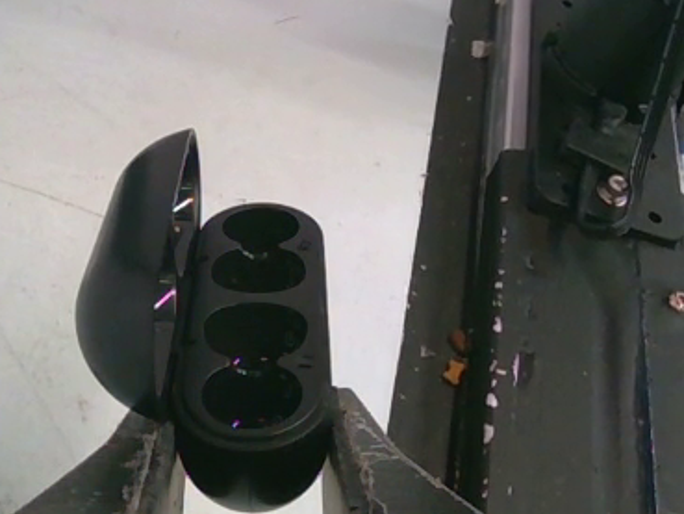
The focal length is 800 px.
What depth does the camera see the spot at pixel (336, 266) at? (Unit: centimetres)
30.6 centimetres.
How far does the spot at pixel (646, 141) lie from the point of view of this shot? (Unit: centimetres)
37.5 centimetres.
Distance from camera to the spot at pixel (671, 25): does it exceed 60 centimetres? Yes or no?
No.
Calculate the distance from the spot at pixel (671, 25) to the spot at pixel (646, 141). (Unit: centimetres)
5.2 centimetres.
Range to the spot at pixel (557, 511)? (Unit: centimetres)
26.6 centimetres.
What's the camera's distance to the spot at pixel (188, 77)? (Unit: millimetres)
347 millimetres.
